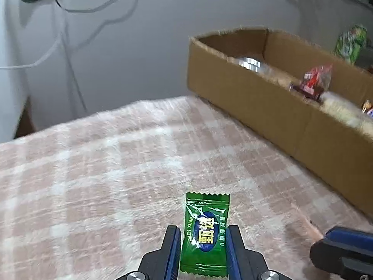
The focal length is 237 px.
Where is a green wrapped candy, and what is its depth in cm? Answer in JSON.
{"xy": [205, 235], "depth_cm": 12.0}
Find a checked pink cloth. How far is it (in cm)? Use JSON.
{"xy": [73, 185], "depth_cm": 16.6}
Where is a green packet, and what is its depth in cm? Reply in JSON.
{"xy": [352, 43], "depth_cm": 70.5}
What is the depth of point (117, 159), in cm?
18.8
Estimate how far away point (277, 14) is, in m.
0.61
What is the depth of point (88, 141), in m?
0.20
